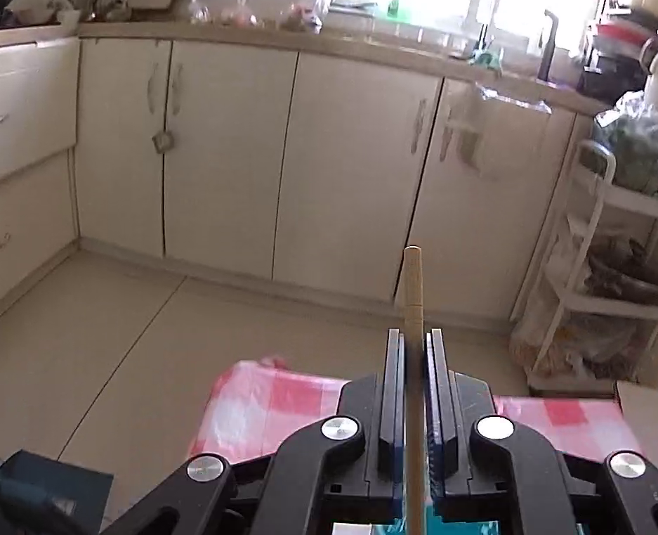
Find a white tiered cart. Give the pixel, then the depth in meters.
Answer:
(614, 269), 0.912 meters

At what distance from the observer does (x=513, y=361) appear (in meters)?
1.181

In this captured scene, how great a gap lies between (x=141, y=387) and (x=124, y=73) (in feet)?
2.779

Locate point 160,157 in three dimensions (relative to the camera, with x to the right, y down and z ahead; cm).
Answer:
(-50.4, -30.5, 117.4)

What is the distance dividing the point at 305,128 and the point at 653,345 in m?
1.144

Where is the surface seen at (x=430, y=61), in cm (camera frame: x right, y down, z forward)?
(23.4, -50.2, 95.0)

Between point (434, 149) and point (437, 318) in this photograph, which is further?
point (437, 318)

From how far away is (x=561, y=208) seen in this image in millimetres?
1022

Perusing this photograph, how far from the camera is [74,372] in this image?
94.7cm

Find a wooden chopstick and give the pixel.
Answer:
(412, 290)

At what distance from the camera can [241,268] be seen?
1321 mm

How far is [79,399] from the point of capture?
0.884 metres

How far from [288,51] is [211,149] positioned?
1.124 ft

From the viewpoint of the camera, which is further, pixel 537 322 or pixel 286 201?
pixel 286 201

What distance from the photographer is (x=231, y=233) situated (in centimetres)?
126.4

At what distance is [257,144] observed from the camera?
111.9 centimetres

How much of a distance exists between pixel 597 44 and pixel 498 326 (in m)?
1.020

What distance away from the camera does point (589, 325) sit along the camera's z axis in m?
1.038

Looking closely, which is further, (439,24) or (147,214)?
(439,24)
